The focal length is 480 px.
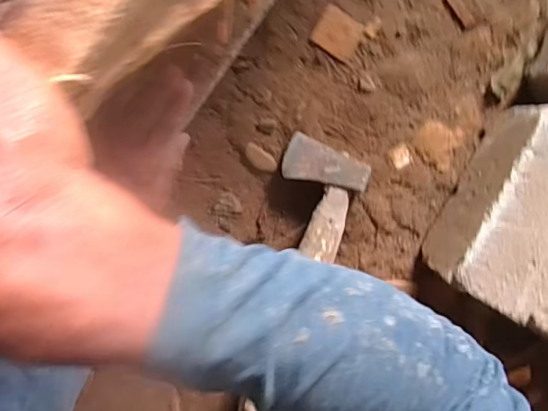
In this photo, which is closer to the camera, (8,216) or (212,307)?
(8,216)

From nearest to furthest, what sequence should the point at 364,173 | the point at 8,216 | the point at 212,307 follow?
the point at 8,216
the point at 212,307
the point at 364,173

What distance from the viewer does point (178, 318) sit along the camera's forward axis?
0.177m

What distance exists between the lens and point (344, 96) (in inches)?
19.85

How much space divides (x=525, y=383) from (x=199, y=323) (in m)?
0.563

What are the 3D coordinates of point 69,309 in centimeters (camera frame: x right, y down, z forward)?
(-6.0, 3.0, 15.6)

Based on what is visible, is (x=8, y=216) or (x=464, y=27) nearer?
(x=8, y=216)

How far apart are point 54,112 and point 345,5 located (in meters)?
0.395

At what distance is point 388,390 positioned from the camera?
226 mm

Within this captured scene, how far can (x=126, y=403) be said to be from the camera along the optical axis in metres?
0.557

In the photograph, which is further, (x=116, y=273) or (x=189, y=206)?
(x=189, y=206)

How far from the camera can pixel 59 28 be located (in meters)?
0.179

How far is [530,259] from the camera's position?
1.456 ft

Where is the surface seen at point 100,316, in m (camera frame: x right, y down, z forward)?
(-0.053, 0.033, 0.162)

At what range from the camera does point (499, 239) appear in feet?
1.433

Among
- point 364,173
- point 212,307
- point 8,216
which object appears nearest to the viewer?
point 8,216

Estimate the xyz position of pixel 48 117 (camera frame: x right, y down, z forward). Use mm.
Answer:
(-75, -31, 166)

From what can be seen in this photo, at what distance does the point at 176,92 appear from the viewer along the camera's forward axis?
411 millimetres

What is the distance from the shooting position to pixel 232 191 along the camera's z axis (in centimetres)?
51.9

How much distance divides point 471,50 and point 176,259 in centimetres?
46.3

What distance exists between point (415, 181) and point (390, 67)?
13.2 cm

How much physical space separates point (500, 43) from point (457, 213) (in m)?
0.208

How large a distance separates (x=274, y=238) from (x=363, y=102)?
0.178 m
